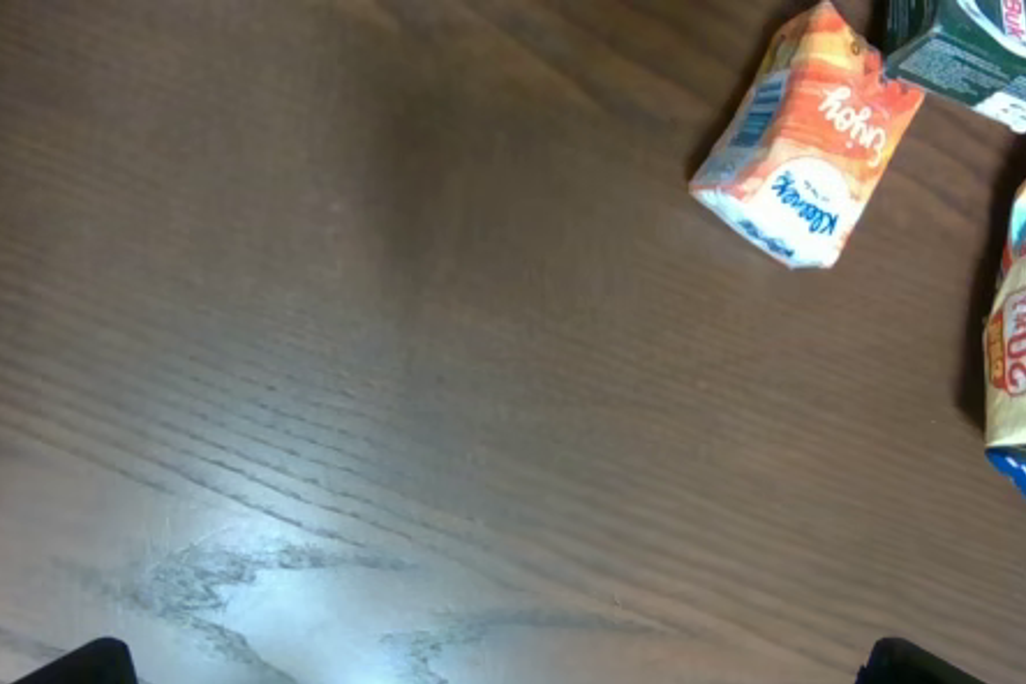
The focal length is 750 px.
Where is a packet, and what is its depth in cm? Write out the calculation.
Pixel: (786, 181)
Opposite edges: (745, 97), (879, 174)
Size in pixels = √((879 − 745)² + (174 − 97)²) = 155 px
True size ≈ 5.2 cm
Distance = focal length × true size ÷ size in pixels = 750 × 5.2 ÷ 155 = 25.2 cm
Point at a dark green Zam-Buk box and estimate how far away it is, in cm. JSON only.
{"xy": [990, 54], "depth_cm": 23.8}
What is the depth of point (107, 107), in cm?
25.0
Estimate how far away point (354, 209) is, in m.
0.264
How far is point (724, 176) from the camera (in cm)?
25.4
